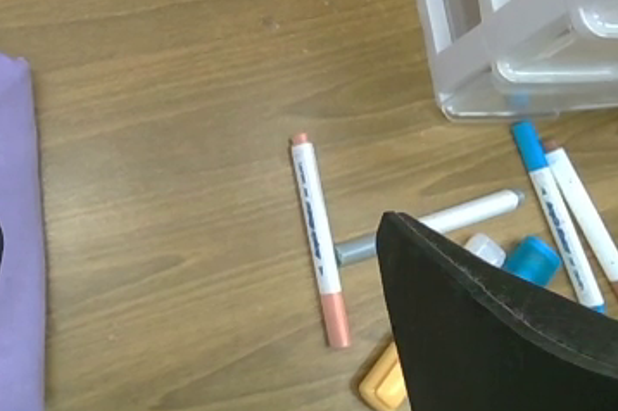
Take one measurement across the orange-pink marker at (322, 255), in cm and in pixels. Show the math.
Physical span ≈ 12.1 cm
Endpoints: (299, 135), (341, 347)
Span in pixels = √((341 - 299)² + (347 - 135)²) = 216 px
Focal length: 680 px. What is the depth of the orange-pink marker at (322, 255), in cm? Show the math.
Distance from the camera = focal length · physical span / span in pixels = 680 · 12.1 / 216 = 38.1 cm
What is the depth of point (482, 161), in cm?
41.7
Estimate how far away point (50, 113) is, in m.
0.387
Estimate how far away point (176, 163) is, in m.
0.391
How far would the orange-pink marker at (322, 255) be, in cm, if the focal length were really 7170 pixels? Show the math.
Distance from the camera = focal length · physical span / span in pixels = 7170 · 12.1 / 216 = 401.7 cm
